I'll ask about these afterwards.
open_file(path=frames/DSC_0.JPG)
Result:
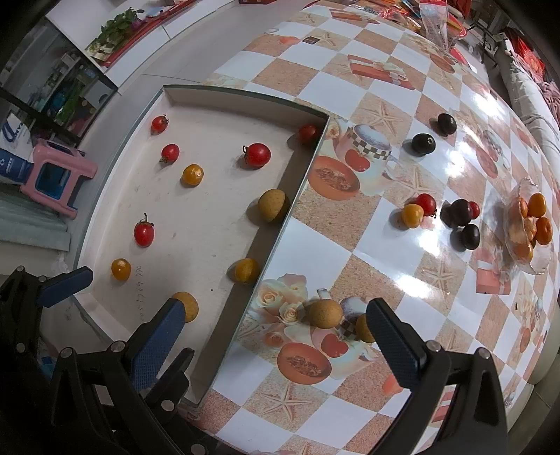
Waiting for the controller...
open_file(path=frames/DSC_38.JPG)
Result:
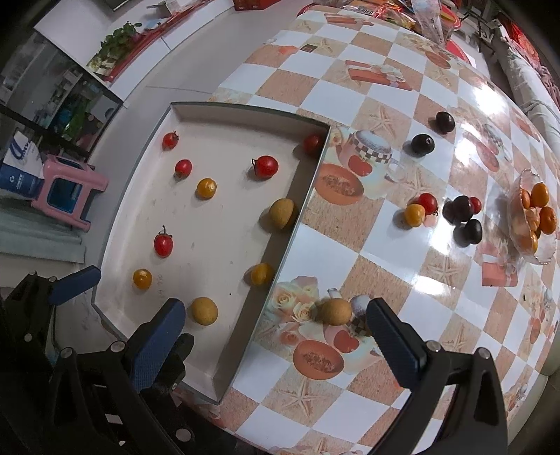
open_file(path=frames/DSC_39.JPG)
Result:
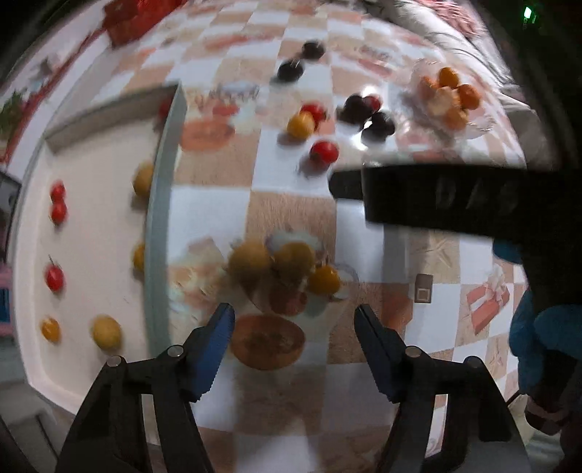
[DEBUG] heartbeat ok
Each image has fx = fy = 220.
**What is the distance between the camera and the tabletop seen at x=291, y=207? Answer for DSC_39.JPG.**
About 16.3cm from the camera.

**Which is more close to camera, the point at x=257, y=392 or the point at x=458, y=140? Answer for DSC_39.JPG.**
The closer one is the point at x=257, y=392.

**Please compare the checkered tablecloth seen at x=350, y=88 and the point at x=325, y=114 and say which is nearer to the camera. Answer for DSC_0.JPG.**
The point at x=325, y=114 is closer.

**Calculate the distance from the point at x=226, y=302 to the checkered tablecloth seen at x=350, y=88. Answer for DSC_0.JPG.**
approx 27.4cm

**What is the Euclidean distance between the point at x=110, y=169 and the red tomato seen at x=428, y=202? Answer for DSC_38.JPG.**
Approximately 149.6cm.

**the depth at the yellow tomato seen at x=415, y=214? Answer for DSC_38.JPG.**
It's roughly 16.7cm from the lens.

